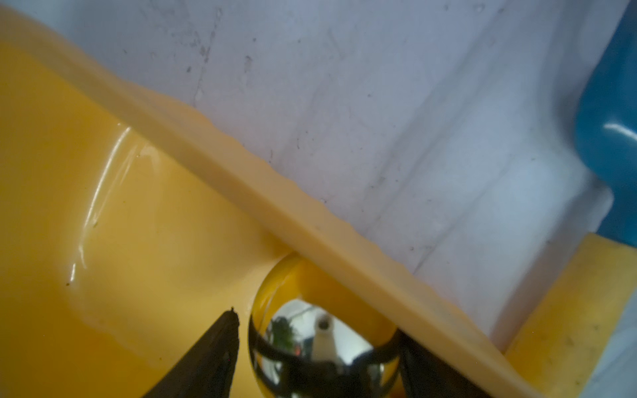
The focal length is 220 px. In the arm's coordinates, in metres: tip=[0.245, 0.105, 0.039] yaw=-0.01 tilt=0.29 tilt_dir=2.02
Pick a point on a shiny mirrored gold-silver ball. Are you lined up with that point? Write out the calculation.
Shiny mirrored gold-silver ball: pixel (310, 358)
Where the gripper would land: (316, 322)
Gap right in the image ≈ 0.001 m
Gap up in the image ≈ 0.004 m
Image right, in the arm's axes = (cos(yaw), sin(yaw)) = (cos(-0.01), sin(-0.01)) = (1.000, -0.010)
Image up, in the arm's axes = (-sin(yaw), cos(yaw)) = (0.010, 1.000)
Move = gap right · image right + gap up · image up = 0.001 · (1.000, -0.010) + 0.004 · (0.010, 1.000) = (0.001, 0.004) m
Target = tip + move = (0.245, 0.105) + (0.001, 0.004) = (0.246, 0.109) m
Length of the move = √(0.001² + 0.004²) = 0.004 m
Lined up (within 0.02 m)? 0.004 < 0.02, so yes
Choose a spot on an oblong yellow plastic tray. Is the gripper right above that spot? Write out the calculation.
Oblong yellow plastic tray: pixel (103, 206)
Where the gripper would land: (316, 322)
Gap right in the image ≈ -0.120 m
Gap up in the image ≈ 0.038 m
Image right, in the arm's axes = (cos(yaw), sin(yaw)) = (cos(-0.01), sin(-0.01)) = (1.000, -0.010)
Image up, in the arm's axes = (-sin(yaw), cos(yaw)) = (0.010, 1.000)
Move = gap right · image right + gap up · image up = -0.120 · (1.000, -0.010) + 0.038 · (0.010, 1.000) = (-0.120, 0.039) m
Target = tip + move = (0.245, 0.105) + (-0.120, 0.039) = (0.125, 0.144) m
Length of the move = √((-0.120)² + 0.039²) = 0.126 m
Lined up (within 0.02 m)? 0.126 ≥ 0.02, so no
